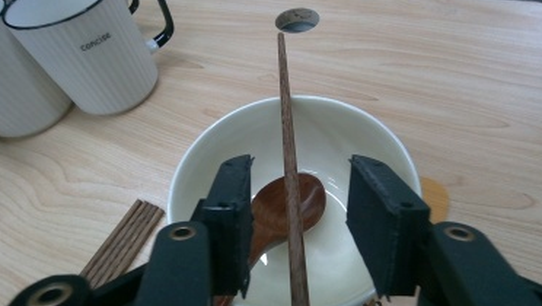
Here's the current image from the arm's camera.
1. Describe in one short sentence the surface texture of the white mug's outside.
The mug's outside has fine vertical ridges.
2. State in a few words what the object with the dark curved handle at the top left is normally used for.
Holding drinks
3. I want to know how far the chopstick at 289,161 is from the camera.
approx. 14.7 centimetres
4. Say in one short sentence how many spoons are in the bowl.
There is one spoon in the bowl.
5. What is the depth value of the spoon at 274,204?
approx. 18.5 centimetres
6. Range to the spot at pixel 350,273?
approx. 18.8 centimetres
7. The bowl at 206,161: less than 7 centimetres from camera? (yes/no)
no
